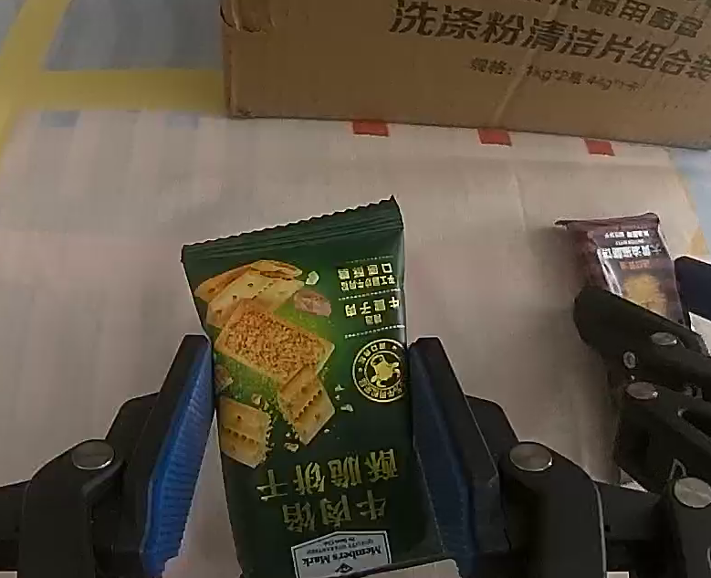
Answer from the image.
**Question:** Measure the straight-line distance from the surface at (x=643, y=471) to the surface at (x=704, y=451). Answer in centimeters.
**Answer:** Somewhere around 1.7 centimeters.

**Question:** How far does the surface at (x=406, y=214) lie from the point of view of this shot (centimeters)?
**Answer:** Around 18.6 centimeters.

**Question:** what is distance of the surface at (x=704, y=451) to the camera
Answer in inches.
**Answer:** That's 3.6 inches.

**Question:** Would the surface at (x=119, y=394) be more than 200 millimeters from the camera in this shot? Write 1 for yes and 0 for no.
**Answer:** 0

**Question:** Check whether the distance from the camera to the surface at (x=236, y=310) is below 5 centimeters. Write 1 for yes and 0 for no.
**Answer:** 0

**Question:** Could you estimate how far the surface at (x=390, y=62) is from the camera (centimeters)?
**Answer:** It's roughly 17.1 centimeters from the lens.

